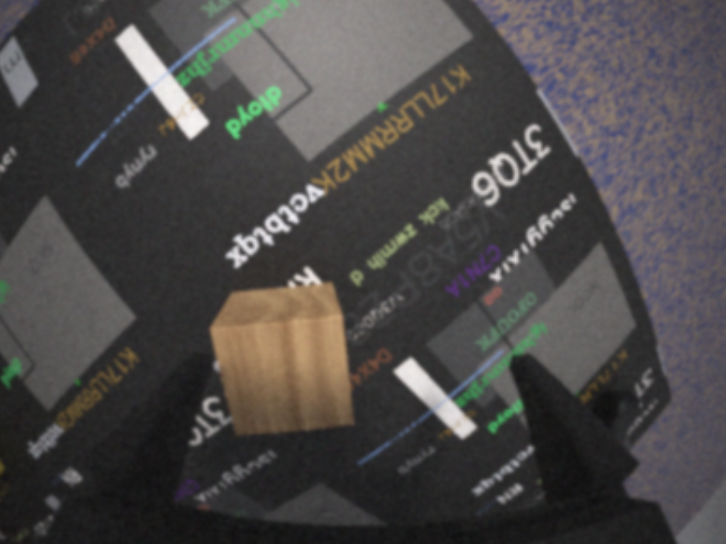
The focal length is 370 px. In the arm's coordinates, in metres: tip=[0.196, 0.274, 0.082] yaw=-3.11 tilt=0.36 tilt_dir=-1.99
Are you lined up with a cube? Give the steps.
Cube: at (283, 359)
Where the gripper would land: (336, 294)
Gap right in the image: about -0.023 m
Gap up in the image: about -0.009 m
Image right, in the arm's axes = (cos(yaw), sin(yaw)) = (cos(-3.11), sin(-3.11)) = (-1.000, -0.032)
Image up, in the arm's axes = (-sin(yaw), cos(yaw)) = (0.032, -1.000)
Move = gap right * image right + gap up * image up = -0.023 * (-1.000, -0.032) + (-0.009) * (0.032, -1.000) = (0.023, 0.010) m
Target = tip + move = (0.196, 0.274) + (0.023, 0.010) = (0.219, 0.284) m
Length of the move = sqrt(0.023^2 + 0.010^2) = 0.025 m
Lined up (within 0.02 m)? 0.025 >= 0.02, so no
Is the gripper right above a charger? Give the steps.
Charger: at (618, 412)
Where the gripper would land: (336, 294)
Gap right in the image: about 0.184 m
Gap up in the image: about -0.094 m
Image right, in the arm's axes = (cos(yaw), sin(yaw)) = (cos(-3.11), sin(-3.11)) = (-1.000, -0.032)
Image up, in the arm's axes = (-sin(yaw), cos(yaw)) = (0.032, -1.000)
Move = gap right * image right + gap up * image up = 0.184 * (-1.000, -0.032) + (-0.094) * (0.032, -1.000) = (-0.187, 0.088) m
Target = tip + move = (0.196, 0.274) + (-0.187, 0.088) = (0.009, 0.362) m
Length of the move = sqrt((-0.187)^2 + 0.088^2) = 0.207 m
Lined up (within 0.02 m)? 0.207 >= 0.02, so no
